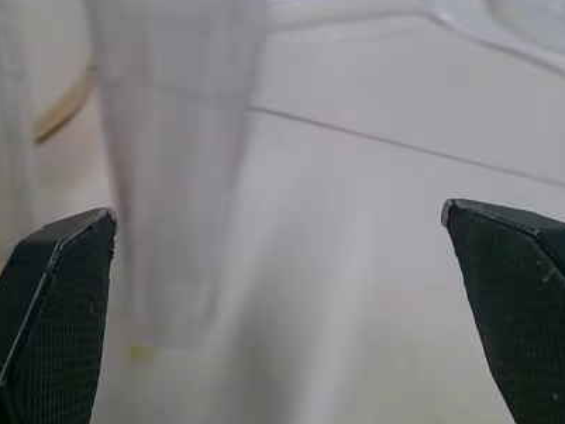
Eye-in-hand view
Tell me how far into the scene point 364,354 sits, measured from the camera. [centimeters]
Roughly 21.4 cm.

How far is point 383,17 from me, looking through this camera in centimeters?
Roughly 42.4 cm.

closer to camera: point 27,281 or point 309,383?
Point 27,281.

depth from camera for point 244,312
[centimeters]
Roughly 21.8 cm.

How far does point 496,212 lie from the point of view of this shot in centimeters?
Roughly 9.4 cm.

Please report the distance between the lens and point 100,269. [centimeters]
Roughly 9.0 cm.

